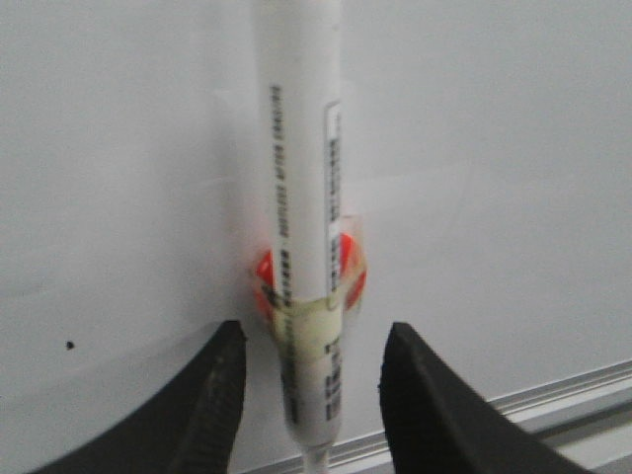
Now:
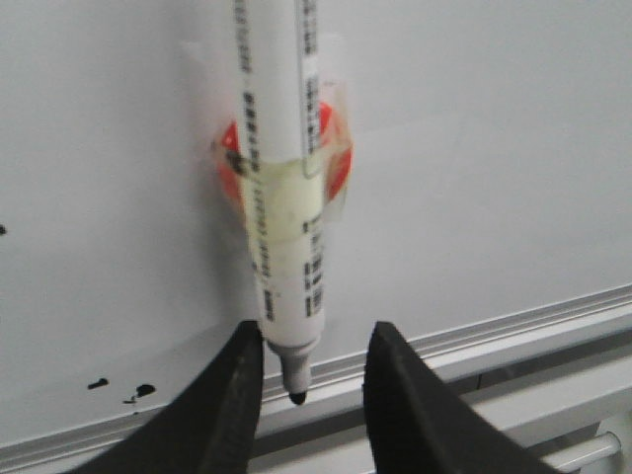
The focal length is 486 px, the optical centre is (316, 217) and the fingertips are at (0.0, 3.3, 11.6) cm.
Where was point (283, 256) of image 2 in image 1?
[308, 373]
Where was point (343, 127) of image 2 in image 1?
[359, 255]
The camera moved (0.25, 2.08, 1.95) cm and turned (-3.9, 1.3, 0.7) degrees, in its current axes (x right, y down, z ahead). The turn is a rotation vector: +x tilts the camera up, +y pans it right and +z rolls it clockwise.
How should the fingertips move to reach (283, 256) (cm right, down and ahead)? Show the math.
In image 1: (308, 373)
Lens distortion: small
Corrected for the turn = (308, 373) rotated by (3.9, -1.3, -0.7) degrees = (299, 337)
Shift in y = 337 - 256 = 81 px
Pixels from centre = 337 - 217 = 120 px
Depth = (focal length · move down - pixels from centre · move ahead) / shift = (486 · 2.08 - 120 · 1.95) / 81 = (1010.88 - 234) / 81 = 776.88 / 81 = 9.6 cm
Right of the camera = (x - centre x) · depth / focal length = (283 - 316) · 9.6 / 486 = -0.7 cm
Down from the camera = (y - centre y) · depth / focal length = (256 - 217) · 9.6 / 486 = 0.8 cm
Offset = (right, down, depth) - fingertips = (-0.7, 0.8, 9.6) - (0.0, 3.3, 11.6) = (-0.7, -2.5, -2.0) cm
Between the fingers? no
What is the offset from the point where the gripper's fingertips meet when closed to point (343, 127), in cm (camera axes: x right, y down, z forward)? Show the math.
In image 1: (359, 255)
Lens distortion: small
Corrected for the turn = (359, 255) rotated by (3.9, -1.3, -0.7) degrees = (348, 221)
Shift in y = 221 - 127 = 94 px
Pixels from centre = 221 - 217 = 4 px
Depth = (focal length · move down - pixels from centre · move ahead) / shift = (486 · 2.08 - 4 · 1.95) / 94 = (1010.88 - 7.8) / 94 = 1003.08 / 94 = 10.7 cm
Right of the camera = (x - centre x) · depth / focal length = (343 - 316) · 10.7 / 486 = 0.6 cm
Down from the camera = (y - centre y) · depth / focal length = (127 - 217) · 10.7 / 486 = -2.0 cm
Offset = (right, down, depth) - fingertips = (0.6, -2.0, 10.7) - (0.0, 3.3, 11.6) = (0.6, -5.3, -0.9) cm
Between the fingers? no
